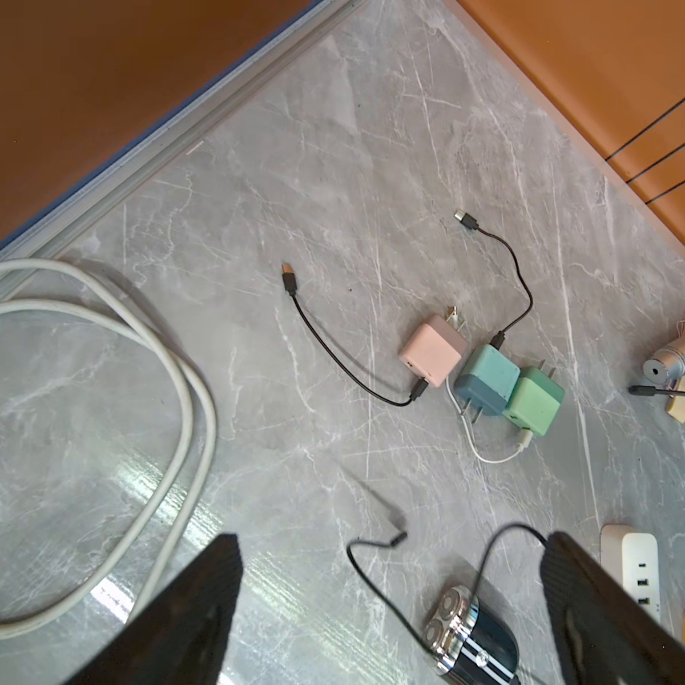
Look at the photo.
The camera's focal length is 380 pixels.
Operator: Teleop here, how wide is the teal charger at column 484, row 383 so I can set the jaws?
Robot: Around 0.046 m across.
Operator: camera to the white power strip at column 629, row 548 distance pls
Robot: Estimated at 0.339 m.
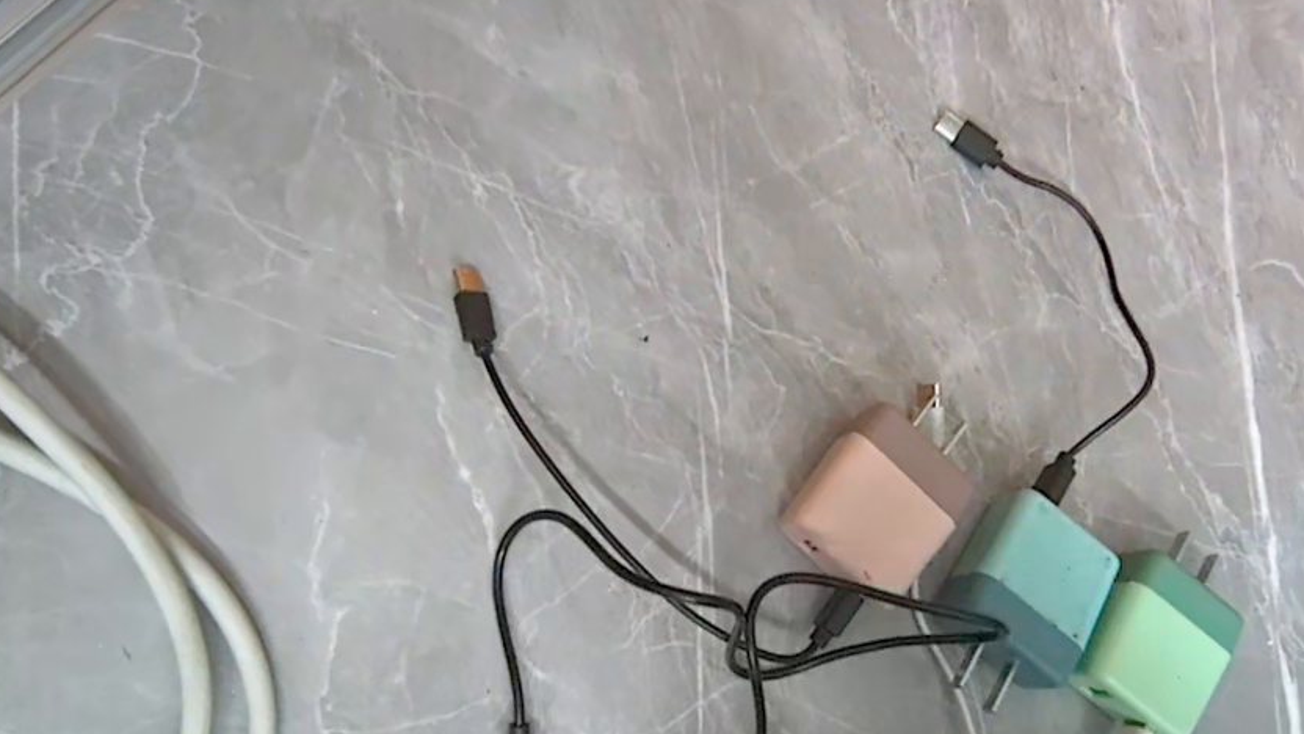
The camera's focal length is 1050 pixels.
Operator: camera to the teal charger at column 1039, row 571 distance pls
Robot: Estimated at 0.324 m.
